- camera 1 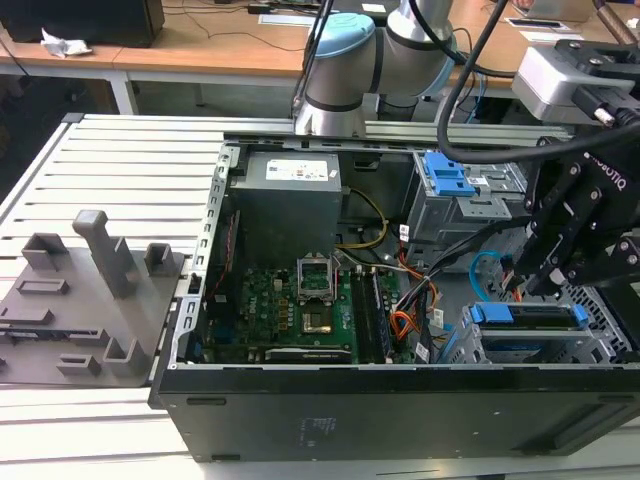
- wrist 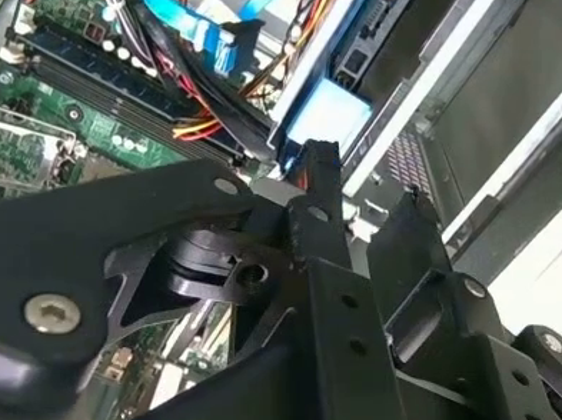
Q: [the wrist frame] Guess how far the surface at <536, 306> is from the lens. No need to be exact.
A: 0.43 metres.
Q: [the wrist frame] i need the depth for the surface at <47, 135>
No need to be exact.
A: 0.37 metres.
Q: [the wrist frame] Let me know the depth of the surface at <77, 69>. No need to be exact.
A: 0.33 metres.
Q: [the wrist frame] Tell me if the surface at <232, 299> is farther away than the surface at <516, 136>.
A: Nope.
